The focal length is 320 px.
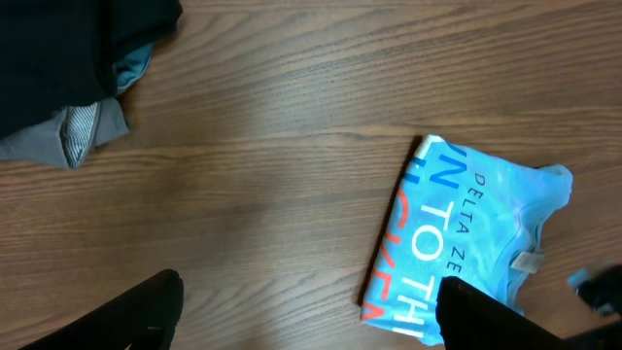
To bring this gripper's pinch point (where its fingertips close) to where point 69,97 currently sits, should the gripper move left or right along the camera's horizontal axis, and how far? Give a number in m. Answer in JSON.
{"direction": "left", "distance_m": 0.154}

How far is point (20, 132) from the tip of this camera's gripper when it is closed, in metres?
0.248

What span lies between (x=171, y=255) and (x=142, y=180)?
85 millimetres

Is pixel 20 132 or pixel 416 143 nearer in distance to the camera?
pixel 20 132

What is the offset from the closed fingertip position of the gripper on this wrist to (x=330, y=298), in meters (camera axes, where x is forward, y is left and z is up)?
(0.283, -0.023, -0.114)

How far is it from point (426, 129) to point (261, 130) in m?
0.186

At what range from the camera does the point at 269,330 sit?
371 millimetres

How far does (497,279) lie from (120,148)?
436 mm

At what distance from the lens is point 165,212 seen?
0.327m

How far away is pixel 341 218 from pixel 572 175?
0.314m

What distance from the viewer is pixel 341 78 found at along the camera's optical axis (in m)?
0.334

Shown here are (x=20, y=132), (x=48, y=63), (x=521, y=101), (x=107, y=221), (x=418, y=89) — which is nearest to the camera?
(x=48, y=63)

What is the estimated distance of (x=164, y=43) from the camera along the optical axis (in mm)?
299

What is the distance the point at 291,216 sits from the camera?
35.1 centimetres

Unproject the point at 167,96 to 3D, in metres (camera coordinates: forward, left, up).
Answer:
(0.308, 0.142, 0.077)

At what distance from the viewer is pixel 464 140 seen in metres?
0.372

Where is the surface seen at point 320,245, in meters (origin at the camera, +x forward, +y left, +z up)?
(0.363, -0.009, -0.080)

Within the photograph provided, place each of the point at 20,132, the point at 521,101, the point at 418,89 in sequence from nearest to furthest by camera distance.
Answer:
the point at 20,132 → the point at 418,89 → the point at 521,101

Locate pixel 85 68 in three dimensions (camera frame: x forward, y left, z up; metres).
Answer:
(0.185, 0.134, 0.063)

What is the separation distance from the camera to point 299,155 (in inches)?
13.41

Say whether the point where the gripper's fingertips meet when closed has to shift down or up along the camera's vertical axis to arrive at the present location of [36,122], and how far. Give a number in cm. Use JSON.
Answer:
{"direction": "up", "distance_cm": 7.0}

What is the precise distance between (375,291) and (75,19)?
34.9cm

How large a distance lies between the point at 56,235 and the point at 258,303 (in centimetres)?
21.7

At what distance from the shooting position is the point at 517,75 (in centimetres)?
36.9

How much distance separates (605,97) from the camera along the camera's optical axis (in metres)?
0.396

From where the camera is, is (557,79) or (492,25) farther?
(557,79)

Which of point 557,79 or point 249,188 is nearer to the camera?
point 249,188
